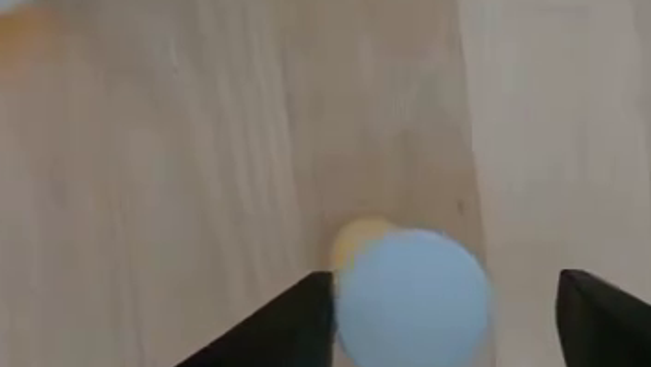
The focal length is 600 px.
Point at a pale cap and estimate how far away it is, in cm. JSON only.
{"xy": [412, 308], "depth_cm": 9.8}
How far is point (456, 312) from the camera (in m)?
0.099
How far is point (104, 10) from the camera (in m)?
0.153
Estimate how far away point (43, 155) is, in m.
0.154
